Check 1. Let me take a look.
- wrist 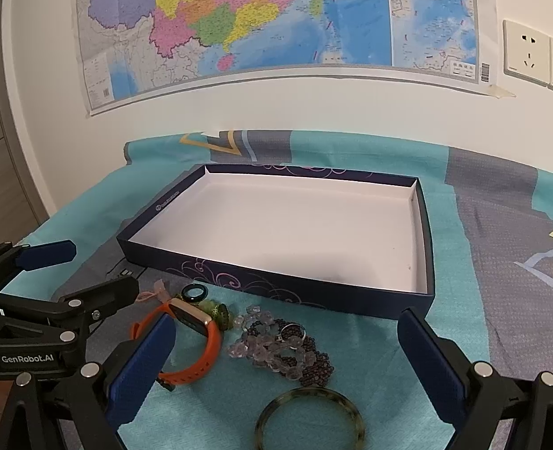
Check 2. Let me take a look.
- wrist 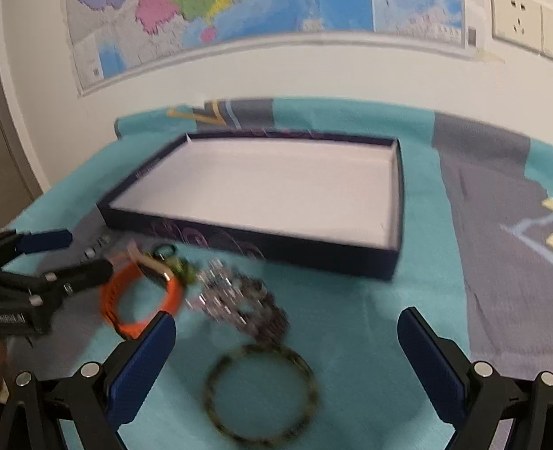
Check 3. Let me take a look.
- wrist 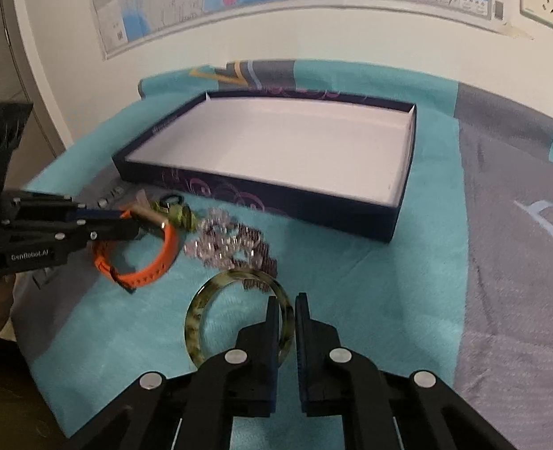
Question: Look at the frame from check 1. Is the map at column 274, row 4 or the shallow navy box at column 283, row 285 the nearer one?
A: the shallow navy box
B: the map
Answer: A: the shallow navy box

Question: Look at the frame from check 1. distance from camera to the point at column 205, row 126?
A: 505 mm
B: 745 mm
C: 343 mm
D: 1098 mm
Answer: A: 505 mm

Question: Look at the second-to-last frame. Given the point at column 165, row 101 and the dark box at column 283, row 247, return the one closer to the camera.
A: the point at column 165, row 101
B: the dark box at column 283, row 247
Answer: B: the dark box at column 283, row 247

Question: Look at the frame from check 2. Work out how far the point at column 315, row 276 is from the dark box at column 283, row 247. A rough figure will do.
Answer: 31 mm

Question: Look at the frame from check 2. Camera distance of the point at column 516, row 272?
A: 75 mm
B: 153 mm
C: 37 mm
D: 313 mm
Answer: B: 153 mm

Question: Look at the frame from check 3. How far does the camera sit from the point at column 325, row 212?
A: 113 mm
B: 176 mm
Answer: B: 176 mm

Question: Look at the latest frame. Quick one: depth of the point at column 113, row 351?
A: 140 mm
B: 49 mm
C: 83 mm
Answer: A: 140 mm

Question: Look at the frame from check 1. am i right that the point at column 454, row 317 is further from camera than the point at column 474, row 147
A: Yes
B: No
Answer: B: No

